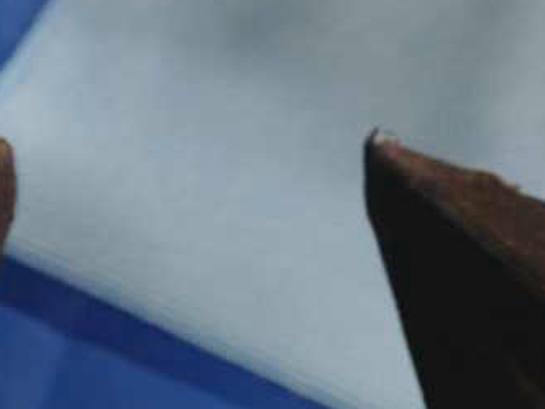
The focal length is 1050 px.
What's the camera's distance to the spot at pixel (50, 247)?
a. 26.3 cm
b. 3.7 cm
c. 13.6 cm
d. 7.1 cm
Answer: a
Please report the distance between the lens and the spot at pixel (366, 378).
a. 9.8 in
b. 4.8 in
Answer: a
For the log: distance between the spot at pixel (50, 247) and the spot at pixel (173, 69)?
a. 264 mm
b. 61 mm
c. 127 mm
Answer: b
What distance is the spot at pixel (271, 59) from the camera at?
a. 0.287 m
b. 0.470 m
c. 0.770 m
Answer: a
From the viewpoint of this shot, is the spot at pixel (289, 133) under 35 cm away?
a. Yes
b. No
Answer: a
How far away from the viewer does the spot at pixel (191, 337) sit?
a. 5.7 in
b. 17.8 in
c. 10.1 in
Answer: c
